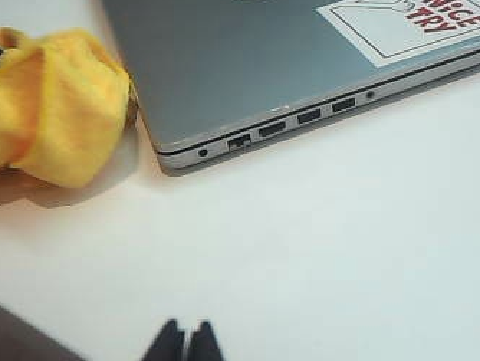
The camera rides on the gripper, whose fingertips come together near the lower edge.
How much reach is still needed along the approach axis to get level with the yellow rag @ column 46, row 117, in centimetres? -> 20.8 centimetres
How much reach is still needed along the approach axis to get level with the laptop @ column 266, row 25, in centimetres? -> 33.1 centimetres
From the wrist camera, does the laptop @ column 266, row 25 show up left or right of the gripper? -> right
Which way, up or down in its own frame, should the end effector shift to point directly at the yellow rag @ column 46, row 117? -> down
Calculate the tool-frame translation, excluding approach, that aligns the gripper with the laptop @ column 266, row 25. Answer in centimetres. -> right: 1.2 centimetres / down: 10.5 centimetres
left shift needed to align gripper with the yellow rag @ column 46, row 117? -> yes
